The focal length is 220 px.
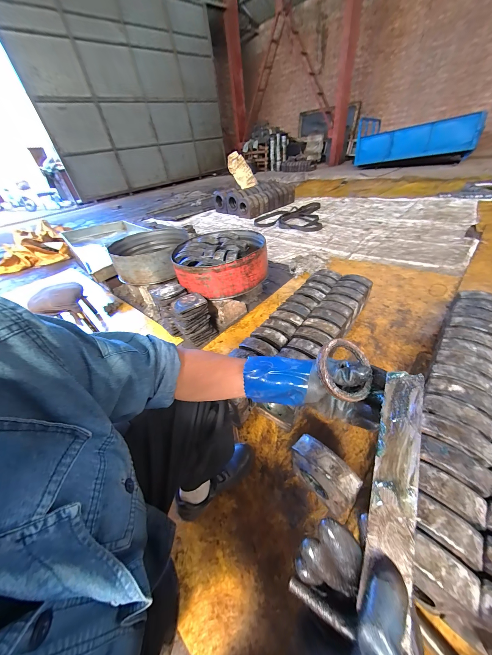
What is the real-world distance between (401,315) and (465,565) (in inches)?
43.92

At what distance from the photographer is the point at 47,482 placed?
18.5 cm

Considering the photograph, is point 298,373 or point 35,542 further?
point 298,373

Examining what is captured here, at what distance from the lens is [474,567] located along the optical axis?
436 millimetres

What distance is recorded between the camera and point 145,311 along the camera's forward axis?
1.666 metres

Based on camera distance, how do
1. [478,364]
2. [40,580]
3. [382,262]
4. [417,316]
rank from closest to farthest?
[40,580], [478,364], [417,316], [382,262]

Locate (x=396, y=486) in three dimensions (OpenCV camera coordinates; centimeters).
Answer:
(14.8, 15.7, 21.7)

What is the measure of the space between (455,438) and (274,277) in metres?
1.528

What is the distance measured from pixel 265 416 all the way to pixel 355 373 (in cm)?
64.2

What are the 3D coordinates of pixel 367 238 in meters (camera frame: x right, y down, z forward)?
(1.276, -0.932, 2.308)

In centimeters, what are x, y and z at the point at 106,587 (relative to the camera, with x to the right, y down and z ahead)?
(-12.0, 22.4, 18.9)

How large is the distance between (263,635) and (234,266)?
1258 millimetres

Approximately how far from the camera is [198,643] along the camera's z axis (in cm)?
51.3

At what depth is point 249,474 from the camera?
75.9 centimetres

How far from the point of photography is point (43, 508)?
179 millimetres

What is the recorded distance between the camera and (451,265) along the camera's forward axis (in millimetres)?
1610

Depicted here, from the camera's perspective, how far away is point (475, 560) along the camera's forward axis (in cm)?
44.0

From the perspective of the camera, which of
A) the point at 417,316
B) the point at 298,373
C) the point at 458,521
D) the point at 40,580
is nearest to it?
the point at 40,580

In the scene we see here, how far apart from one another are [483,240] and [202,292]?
7.970ft

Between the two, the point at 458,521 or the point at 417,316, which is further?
the point at 417,316

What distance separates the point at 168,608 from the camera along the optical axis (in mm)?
440

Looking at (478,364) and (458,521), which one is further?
(478,364)

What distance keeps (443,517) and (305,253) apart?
2142mm
